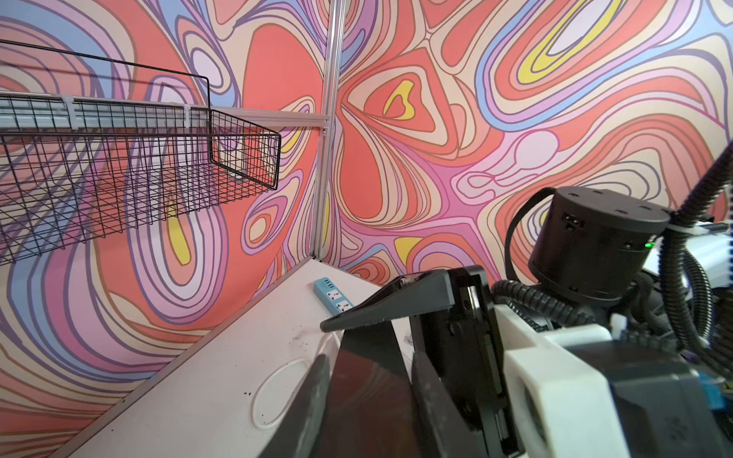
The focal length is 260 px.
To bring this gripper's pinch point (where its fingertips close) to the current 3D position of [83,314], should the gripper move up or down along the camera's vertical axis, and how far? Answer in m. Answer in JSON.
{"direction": "down", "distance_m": 0.075}

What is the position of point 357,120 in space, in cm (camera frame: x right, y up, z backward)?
(-3.2, 29.9, -77.9)

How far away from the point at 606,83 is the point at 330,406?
776 mm

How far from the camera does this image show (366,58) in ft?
2.36

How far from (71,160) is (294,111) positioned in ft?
1.47

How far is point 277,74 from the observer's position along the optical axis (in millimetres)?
603

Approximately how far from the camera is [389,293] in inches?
6.99

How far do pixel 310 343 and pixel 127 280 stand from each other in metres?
0.37

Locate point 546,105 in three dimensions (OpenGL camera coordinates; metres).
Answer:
(0.414, 0.260, -0.593)

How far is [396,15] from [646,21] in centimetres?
51.3

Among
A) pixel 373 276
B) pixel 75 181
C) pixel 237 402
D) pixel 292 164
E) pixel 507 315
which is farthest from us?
pixel 373 276

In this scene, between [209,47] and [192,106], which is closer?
[192,106]

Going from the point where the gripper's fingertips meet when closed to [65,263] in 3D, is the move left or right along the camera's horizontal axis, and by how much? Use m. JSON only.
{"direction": "left", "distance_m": 0.419}

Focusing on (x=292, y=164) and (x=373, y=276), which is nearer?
(x=292, y=164)

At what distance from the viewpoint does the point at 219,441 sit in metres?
0.42

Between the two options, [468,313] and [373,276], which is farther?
[373,276]

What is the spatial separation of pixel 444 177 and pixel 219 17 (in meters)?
0.59

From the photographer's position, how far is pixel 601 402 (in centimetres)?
7.9

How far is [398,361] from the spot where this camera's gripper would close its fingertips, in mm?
14

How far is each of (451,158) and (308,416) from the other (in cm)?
71.9

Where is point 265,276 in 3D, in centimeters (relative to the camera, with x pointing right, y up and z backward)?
(-30.4, -14.2, -76.3)

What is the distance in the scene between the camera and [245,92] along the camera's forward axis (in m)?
0.54

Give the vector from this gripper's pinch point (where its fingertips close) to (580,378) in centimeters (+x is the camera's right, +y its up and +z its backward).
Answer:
(6.8, 0.5, 1.3)

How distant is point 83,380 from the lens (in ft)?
1.33

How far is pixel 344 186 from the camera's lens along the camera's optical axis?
2.834 ft

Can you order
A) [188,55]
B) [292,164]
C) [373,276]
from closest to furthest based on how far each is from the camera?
[188,55] → [292,164] → [373,276]

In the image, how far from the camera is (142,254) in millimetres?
443
